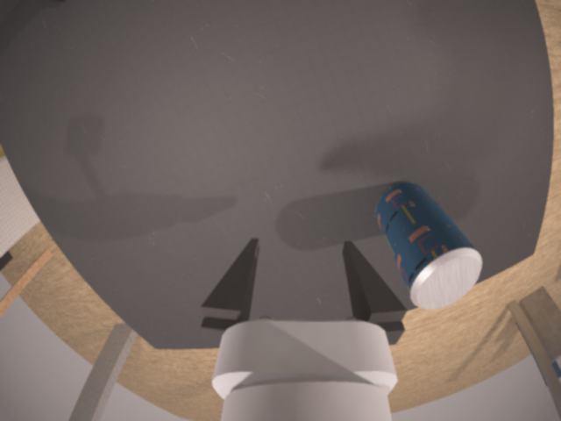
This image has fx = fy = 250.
I'm wondering how far pixel (x=86, y=96) is from the can located at (x=427, y=246). Use meters.

approx. 0.378 m

Estimate how far from the lens the can located at (x=427, y=246) is. Use meters.

approx. 0.159 m

Which sits in front relative to the camera, pixel (x=444, y=39) or pixel (x=514, y=167)?

pixel (x=444, y=39)

In this image, which is closer: pixel (x=335, y=122) or pixel (x=328, y=204)?

pixel (x=335, y=122)

What is the depth value of pixel (x=86, y=96), in meters?

approx. 0.209 m

depth of pixel (x=403, y=32)
Use meters.

approx. 0.168 m

Tell me how far into the scene pixel (x=431, y=67) sits, measured from the camera. Use meters.

approx. 0.181 m

